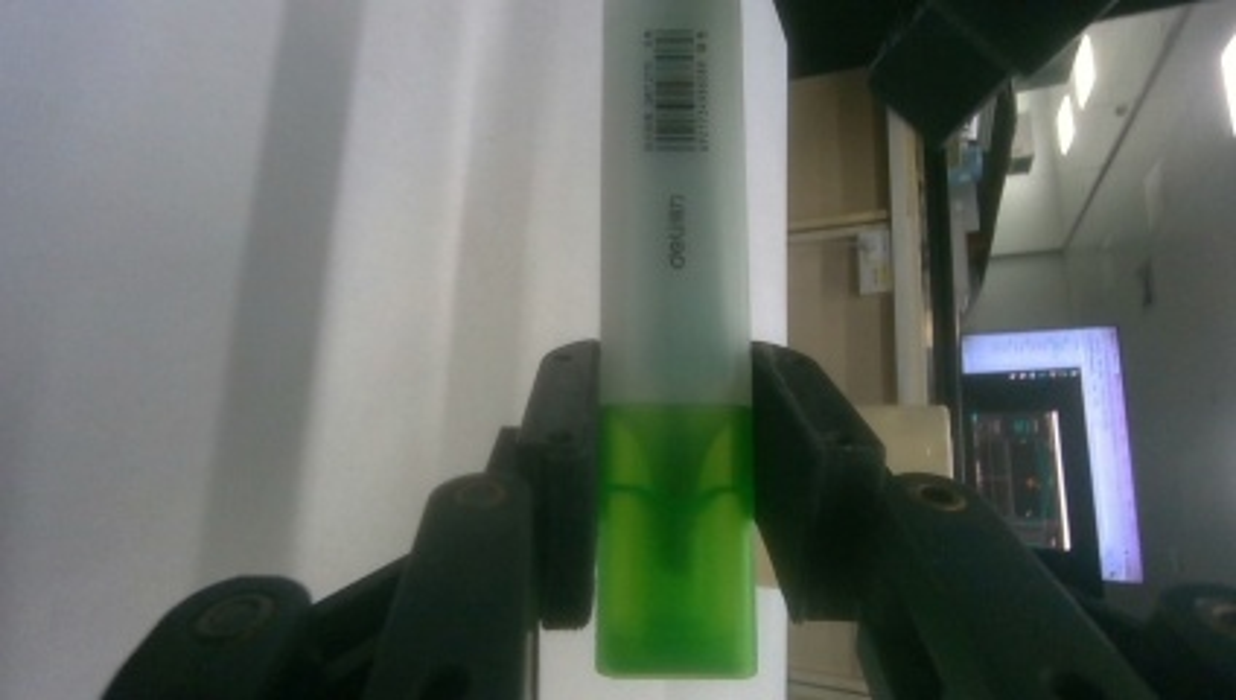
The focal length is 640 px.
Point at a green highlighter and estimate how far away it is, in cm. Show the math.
Position in the image: (674, 576)
Opposite edges: (601, 338), (747, 338)
Apparent size = 747 − 601 = 146 px
True size ≈ 1.9 cm
Depth = focal length × true size ÷ apparent size = 640 × 1.9 ÷ 146 = 8.3 cm
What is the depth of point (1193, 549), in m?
2.889
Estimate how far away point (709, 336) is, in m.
0.081
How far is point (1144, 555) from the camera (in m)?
3.140
